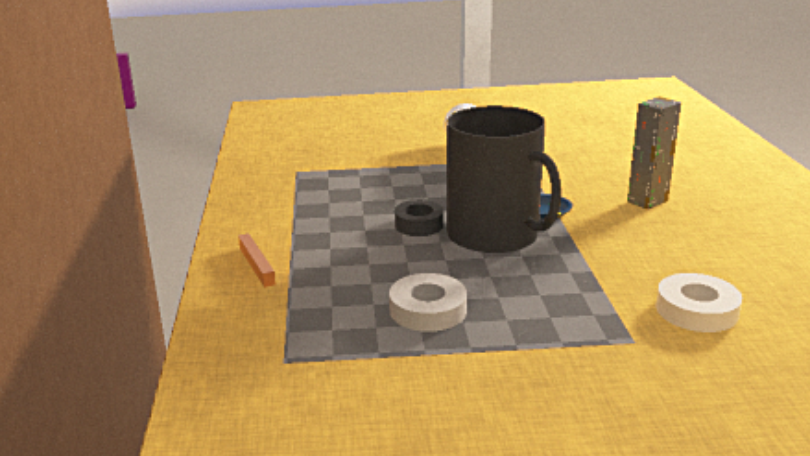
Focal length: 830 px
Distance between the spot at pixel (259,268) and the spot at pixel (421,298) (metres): 0.164
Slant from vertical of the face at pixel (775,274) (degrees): 90
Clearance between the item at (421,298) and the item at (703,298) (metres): 0.170
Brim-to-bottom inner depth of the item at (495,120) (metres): 0.122
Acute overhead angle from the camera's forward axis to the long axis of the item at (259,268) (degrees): 25
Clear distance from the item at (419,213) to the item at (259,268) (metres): 0.156
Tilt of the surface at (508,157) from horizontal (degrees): 90
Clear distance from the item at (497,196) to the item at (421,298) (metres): 0.090
